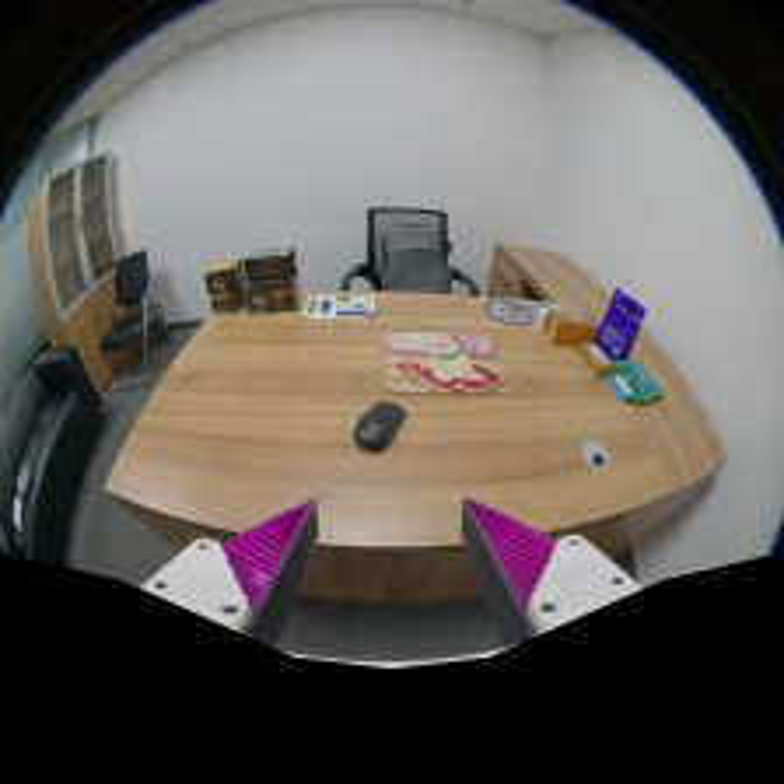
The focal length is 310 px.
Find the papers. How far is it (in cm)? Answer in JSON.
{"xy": [439, 355], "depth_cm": 68.1}
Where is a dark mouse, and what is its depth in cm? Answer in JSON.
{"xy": [379, 425], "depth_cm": 48.7}
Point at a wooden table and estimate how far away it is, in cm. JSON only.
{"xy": [246, 439], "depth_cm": 48.7}
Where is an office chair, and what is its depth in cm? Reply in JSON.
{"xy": [418, 250], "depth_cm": 138.0}
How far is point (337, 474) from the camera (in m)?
0.452
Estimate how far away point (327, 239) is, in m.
1.805
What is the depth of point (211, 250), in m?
1.744
